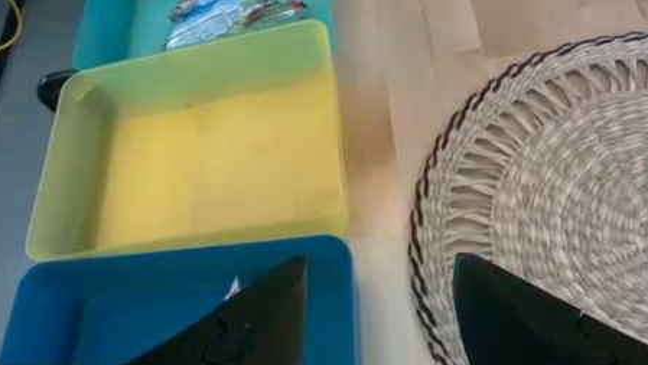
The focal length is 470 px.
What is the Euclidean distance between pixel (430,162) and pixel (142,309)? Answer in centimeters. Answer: roughly 27.3 centimeters
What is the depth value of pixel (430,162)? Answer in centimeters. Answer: roughly 38.9 centimeters
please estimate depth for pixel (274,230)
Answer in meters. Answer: roughly 0.342 meters
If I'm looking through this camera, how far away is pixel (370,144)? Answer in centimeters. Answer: roughly 41.7 centimeters
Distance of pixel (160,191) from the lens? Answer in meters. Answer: roughly 0.447 meters
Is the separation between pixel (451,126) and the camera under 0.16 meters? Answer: no
